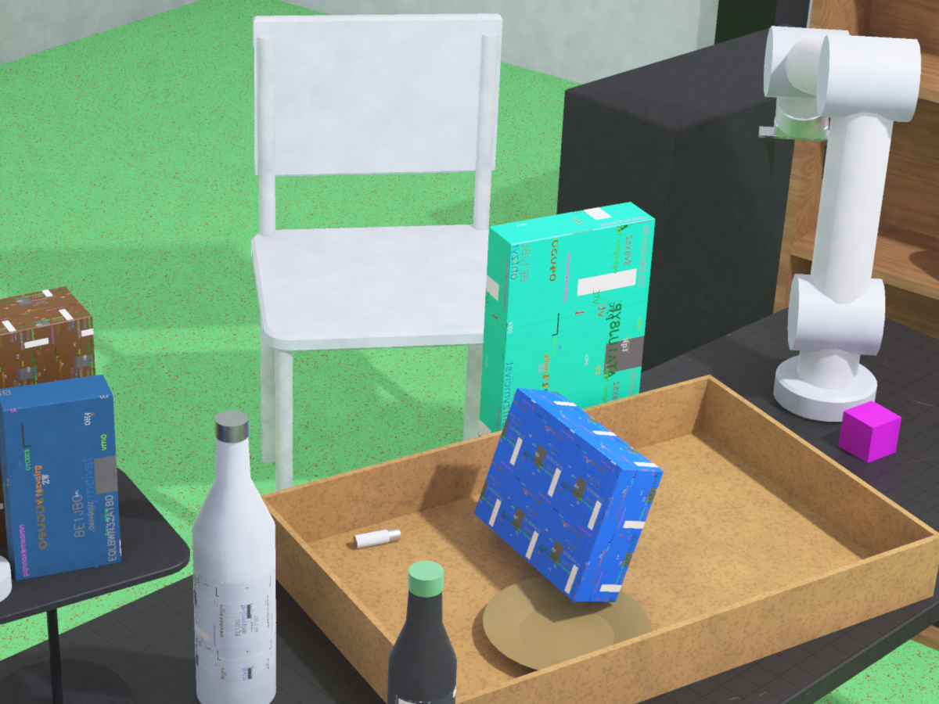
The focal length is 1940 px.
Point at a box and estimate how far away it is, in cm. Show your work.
Pixel: (567, 495)
Edges: (538, 569), (594, 419)
Size in pixels = sqrt((594 - 538)**2 + (569 - 419)**2) = 160 px
Real size ~ 16.6 cm
Distance from the camera = focal length * real size / size in pixels = 1940 * 16.6 / 160 = 201.3 cm
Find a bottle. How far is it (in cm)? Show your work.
Pixel: (234, 578)
Edges: (193, 557), (275, 556)
Size in pixels = sqrt((275 - 193)**2 + (557 - 556)**2) = 82 px
Real size ~ 7.5 cm
Distance from the camera = focal length * real size / size in pixels = 1940 * 7.5 / 82 = 177.4 cm
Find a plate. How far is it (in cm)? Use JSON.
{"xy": [557, 623], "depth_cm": 197.9}
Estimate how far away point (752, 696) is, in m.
1.897
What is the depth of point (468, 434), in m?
3.654
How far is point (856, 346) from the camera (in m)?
2.357
